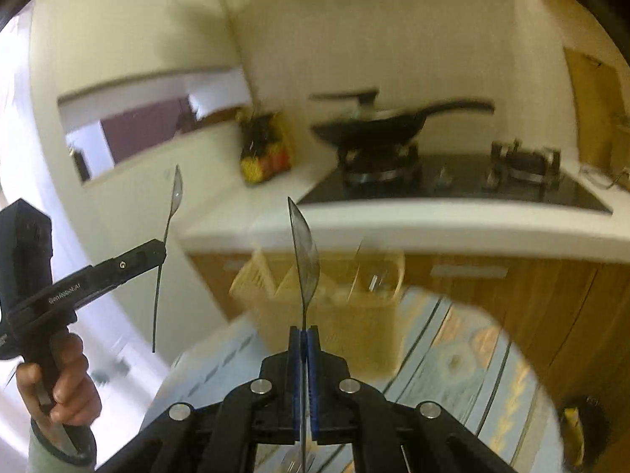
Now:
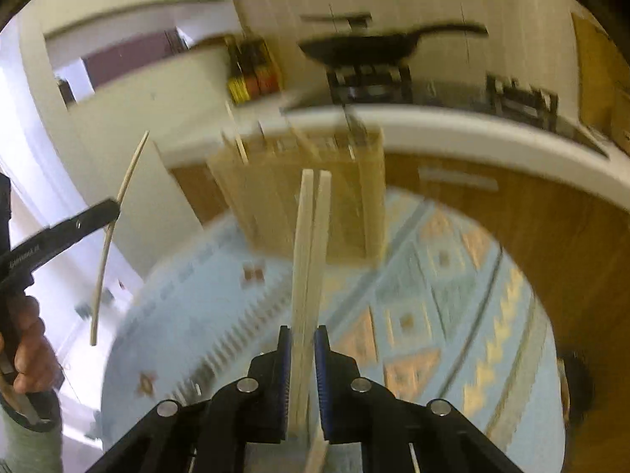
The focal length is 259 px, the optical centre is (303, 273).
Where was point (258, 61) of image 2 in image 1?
[269, 137]
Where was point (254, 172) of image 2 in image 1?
[280, 305]
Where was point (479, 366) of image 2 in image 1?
hidden
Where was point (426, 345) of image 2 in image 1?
hidden
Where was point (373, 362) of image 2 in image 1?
hidden
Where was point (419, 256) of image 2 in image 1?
[432, 363]
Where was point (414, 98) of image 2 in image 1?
[424, 183]
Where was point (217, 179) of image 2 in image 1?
[243, 302]
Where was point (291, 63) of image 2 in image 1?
[300, 138]
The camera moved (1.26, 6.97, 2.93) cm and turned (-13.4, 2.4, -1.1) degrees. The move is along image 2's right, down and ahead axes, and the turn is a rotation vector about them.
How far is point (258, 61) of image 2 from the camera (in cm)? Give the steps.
In image 1: (269, 137)
Lens distortion: too large to triangulate
Depth ≈ 67.1 cm
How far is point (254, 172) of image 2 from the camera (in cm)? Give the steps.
In image 1: (280, 305)
Lens distortion: too large to triangulate
Depth ≈ 24.1 cm
